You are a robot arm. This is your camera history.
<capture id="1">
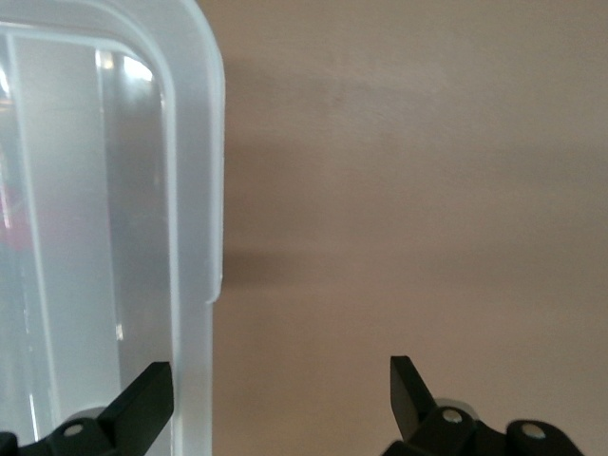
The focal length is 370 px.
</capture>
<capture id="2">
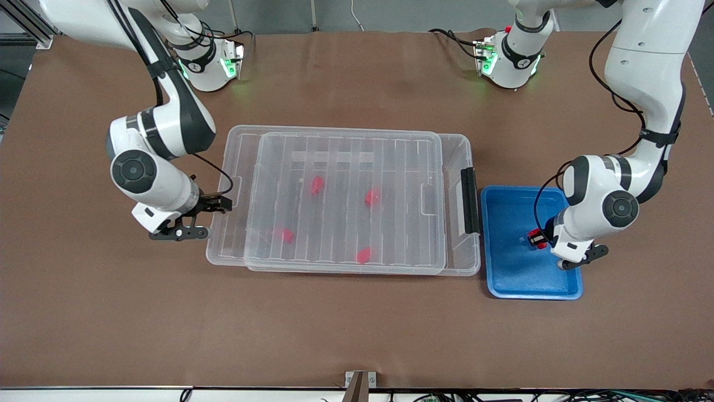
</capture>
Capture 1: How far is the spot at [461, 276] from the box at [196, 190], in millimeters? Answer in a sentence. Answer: A string stretched from the spot at [461, 276] to the box at [196, 190] would measure 260 mm.
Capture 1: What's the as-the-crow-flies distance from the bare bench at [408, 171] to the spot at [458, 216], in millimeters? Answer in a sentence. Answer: From the bare bench at [408, 171] to the spot at [458, 216] it is 61 mm.
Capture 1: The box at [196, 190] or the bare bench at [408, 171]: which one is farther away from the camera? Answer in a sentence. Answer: Given the box at [196, 190] and the bare bench at [408, 171], the farther one from the lens is the bare bench.
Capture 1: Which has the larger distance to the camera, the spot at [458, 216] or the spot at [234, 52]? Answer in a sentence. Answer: Of the pair the spot at [458, 216] and the spot at [234, 52], the one farther out is the spot at [458, 216].
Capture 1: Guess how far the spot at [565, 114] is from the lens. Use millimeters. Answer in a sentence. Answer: From the look of it, the spot at [565, 114] is 298 mm from the camera.
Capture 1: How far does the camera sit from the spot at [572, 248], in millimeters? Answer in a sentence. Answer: The z-distance from the camera to the spot at [572, 248] is 332 mm.
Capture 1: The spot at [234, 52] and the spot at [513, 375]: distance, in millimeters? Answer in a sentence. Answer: In the real scene, the spot at [234, 52] and the spot at [513, 375] are separated by 389 mm, point to point.
